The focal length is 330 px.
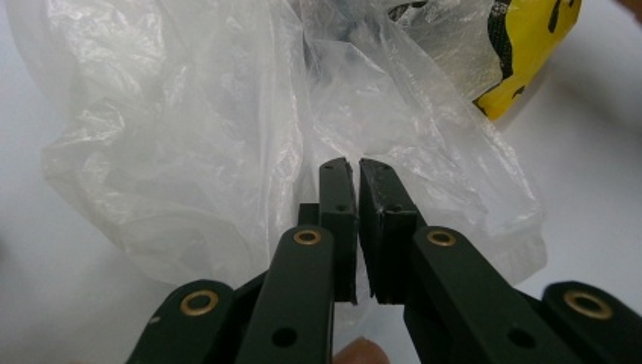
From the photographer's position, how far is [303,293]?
2.21 inches

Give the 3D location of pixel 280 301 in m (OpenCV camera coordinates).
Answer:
(-0.007, 0.020, 0.054)

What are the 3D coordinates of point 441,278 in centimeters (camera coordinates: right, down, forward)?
(2.1, 1.7, 5.7)

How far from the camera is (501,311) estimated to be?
50 millimetres

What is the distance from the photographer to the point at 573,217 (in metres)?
0.146

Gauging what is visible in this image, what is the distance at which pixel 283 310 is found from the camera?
0.053 meters

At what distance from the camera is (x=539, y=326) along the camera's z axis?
4.7cm

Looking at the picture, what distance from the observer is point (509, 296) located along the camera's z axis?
2.09 inches

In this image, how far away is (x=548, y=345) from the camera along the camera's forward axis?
4.5cm

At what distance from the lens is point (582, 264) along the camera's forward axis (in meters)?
0.136

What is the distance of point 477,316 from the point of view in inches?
1.96
